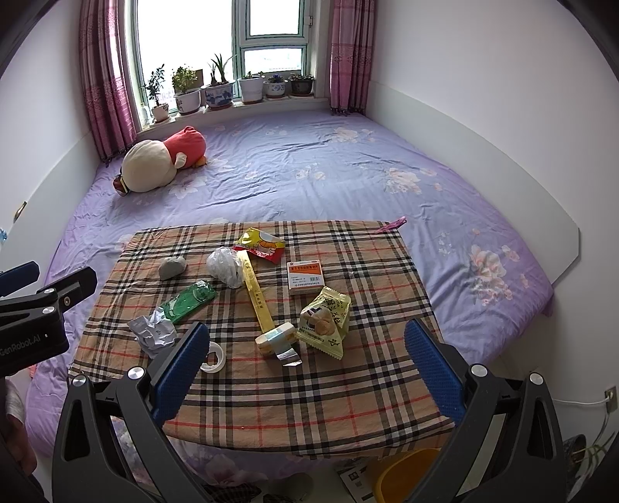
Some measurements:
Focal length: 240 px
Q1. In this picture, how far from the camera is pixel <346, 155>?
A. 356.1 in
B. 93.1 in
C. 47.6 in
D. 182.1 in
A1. C

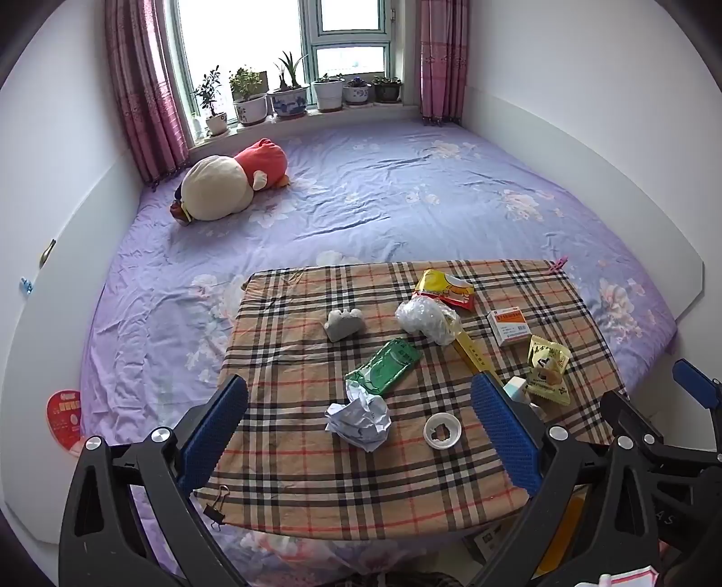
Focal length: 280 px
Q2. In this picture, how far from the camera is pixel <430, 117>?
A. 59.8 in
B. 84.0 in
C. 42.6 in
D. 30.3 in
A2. A

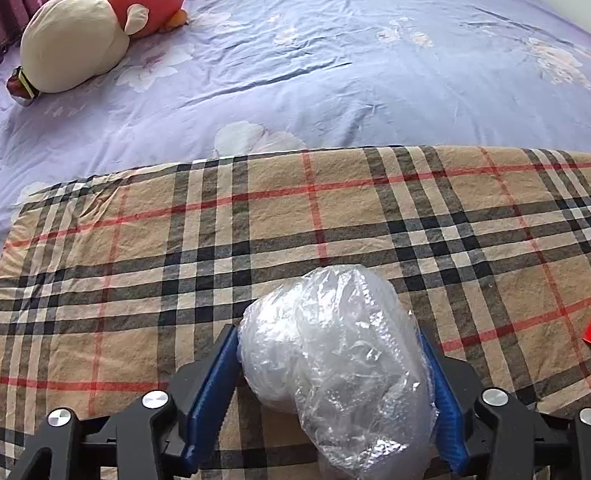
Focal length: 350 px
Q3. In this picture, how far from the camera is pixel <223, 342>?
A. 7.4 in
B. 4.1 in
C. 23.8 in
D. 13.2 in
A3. B

